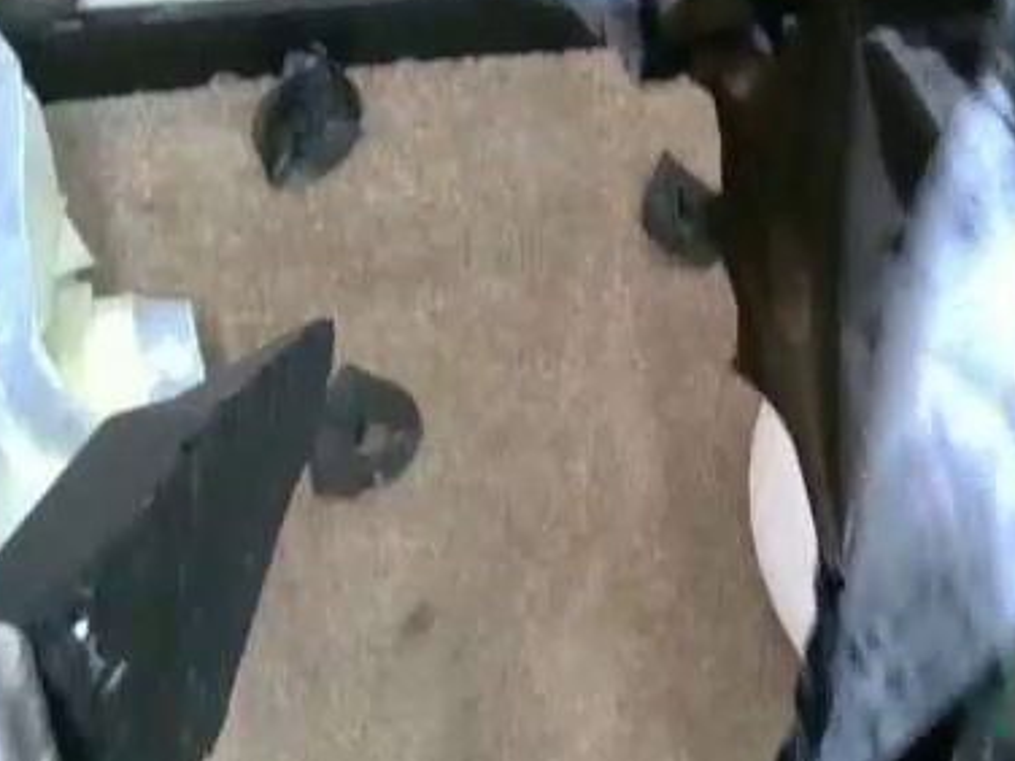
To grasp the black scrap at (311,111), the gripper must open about 6.9 centimetres.
